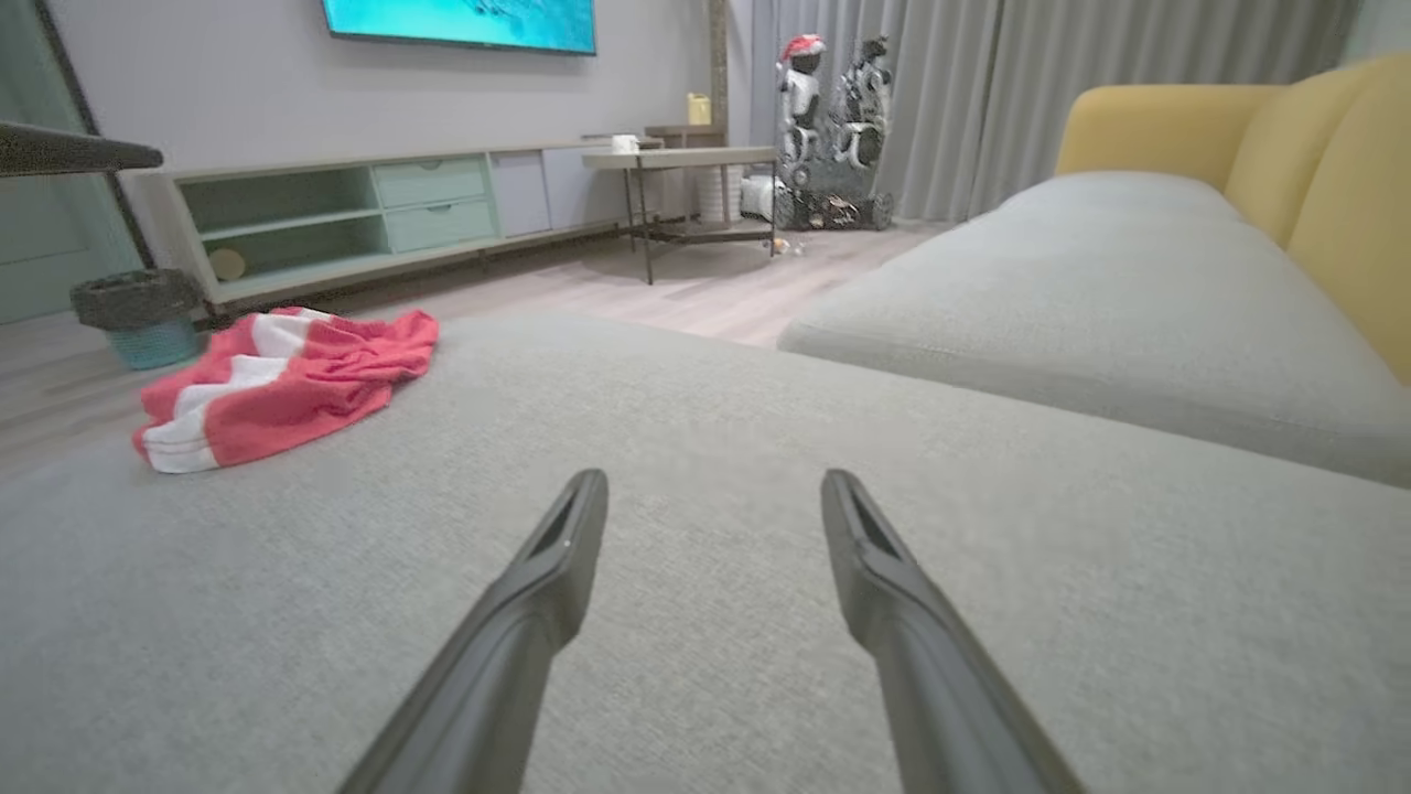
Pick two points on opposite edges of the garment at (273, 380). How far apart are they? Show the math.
Physical size ≈ 19.9 cm
Opposite edges: (148, 424), (437, 323)
Size in the image = √((437 − 148)² + (424 − 323)²) = 306 px
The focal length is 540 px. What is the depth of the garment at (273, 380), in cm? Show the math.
Distance from the camera = focal length × physical size ÷ size in the image = 540 × 19.9 ÷ 306 = 35.1 cm
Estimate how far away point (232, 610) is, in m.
0.20
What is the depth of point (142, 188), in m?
1.51
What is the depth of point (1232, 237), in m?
0.88
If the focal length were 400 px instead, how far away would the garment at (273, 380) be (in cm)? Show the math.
Distance from the camera = focal length × physical size ÷ size in the image = 400 × 19.9 ÷ 306 = 26.0 cm
